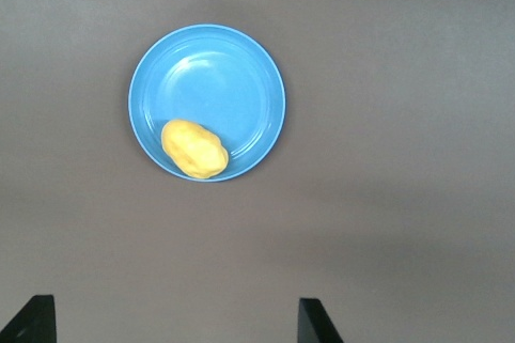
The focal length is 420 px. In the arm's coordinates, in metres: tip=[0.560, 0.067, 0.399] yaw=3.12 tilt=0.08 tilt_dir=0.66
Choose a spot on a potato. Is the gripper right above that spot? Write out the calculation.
Potato: at (192, 150)
Where the gripper would land: (213, 158)
Offset right in the image ≈ -0.025 m
Offset up in the image ≈ 0.010 m
Image right, in the arm's axes = (cos(yaw), sin(yaw)) = (cos(3.12), sin(3.12)) = (-1.000, 0.022)
Image up, in the arm's axes = (-sin(yaw), cos(yaw)) = (-0.022, -1.000)
Move = offset right × image right + offset up × image up = -0.025 × (-1.000, 0.022) + 0.010 × (-0.022, -1.000) = (0.025, -0.011) m
Goal = tip + move = (0.560, 0.067) + (0.025, -0.011) = (0.585, 0.056) m
Distance to move = √(0.025² + (-0.011)²) = 0.027 m
Lined up (within 0.02 m)? 0.027 ≥ 0.02, so no
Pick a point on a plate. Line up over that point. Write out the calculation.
Plate: at (227, 80)
Where the gripper would land: (213, 158)
Offset right in the image ≈ 0.017 m
Offset up in the image ≈ 0.094 m
Image right, in the arm's axes = (cos(yaw), sin(yaw)) = (cos(3.12), sin(3.12)) = (-1.000, 0.022)
Image up, in the arm's axes = (-sin(yaw), cos(yaw)) = (-0.022, -1.000)
Move = offset right × image right + offset up × image up = 0.017 × (-1.000, 0.022) + 0.094 × (-0.022, -1.000) = (-0.019, -0.094) m
Goal = tip + move = (0.560, 0.067) + (-0.019, -0.094) = (0.541, -0.027) m
Distance to move = √((-0.019)² + (-0.094)²) = 0.096 m
Lined up before moving (within 0.02 m)? 0.096 ≥ 0.02, so no
